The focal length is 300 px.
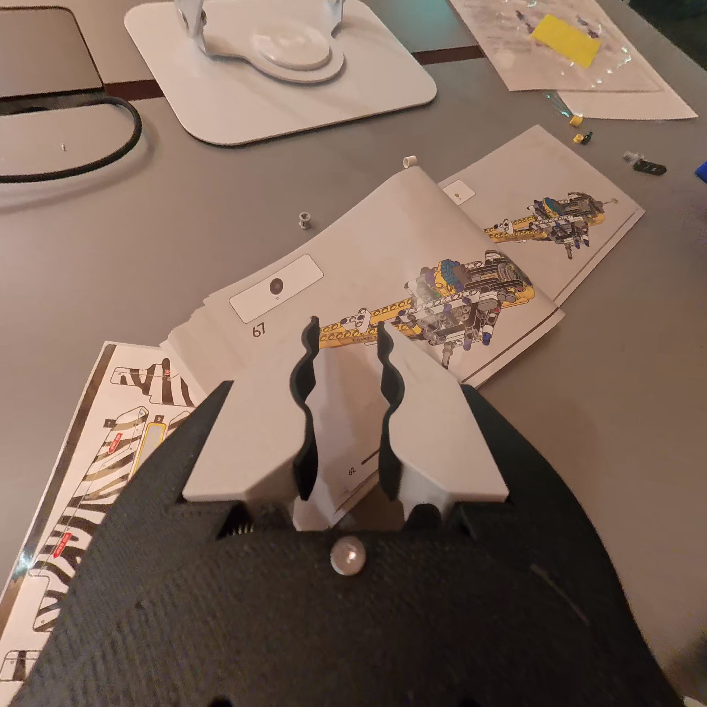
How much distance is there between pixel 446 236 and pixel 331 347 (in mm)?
92

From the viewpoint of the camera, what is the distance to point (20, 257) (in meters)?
0.158

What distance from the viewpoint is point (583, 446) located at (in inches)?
6.93

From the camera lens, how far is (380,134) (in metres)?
0.243

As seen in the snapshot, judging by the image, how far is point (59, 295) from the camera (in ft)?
0.509

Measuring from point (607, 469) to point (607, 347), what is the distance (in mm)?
83

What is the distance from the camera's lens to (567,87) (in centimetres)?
31.9

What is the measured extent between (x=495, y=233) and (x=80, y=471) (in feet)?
0.922

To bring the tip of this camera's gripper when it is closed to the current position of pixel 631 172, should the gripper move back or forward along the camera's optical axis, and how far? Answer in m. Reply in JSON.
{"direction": "forward", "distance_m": 0.132}

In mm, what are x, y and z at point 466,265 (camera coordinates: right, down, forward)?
(64, -50, 169)

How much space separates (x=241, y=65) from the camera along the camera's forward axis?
0.777 ft

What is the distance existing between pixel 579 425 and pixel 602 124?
0.330 meters

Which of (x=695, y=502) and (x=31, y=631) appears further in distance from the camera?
(x=695, y=502)

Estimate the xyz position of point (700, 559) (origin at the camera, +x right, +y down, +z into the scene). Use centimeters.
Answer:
(19.2, 11.3, 16.4)

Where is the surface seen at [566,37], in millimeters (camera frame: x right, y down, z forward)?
(258, -382, 359)

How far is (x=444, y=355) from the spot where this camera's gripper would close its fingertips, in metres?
0.055

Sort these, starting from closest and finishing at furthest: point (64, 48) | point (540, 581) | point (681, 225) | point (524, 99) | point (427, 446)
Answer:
1. point (540, 581)
2. point (427, 446)
3. point (64, 48)
4. point (681, 225)
5. point (524, 99)

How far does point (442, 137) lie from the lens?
25.5 cm

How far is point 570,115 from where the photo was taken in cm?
30.1

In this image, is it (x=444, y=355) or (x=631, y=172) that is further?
(x=631, y=172)

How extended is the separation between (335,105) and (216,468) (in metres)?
0.285

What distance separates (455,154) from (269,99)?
155mm

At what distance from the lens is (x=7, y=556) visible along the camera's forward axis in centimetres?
11.6

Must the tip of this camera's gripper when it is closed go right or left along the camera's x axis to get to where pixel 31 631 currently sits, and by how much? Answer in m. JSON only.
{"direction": "left", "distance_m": 0.120}

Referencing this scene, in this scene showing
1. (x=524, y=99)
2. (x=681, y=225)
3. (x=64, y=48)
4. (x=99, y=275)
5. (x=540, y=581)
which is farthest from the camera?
(x=524, y=99)

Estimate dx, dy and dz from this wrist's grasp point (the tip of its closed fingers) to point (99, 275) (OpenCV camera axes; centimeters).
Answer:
(-13.9, -2.8, 1.0)

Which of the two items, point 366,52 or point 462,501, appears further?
point 366,52
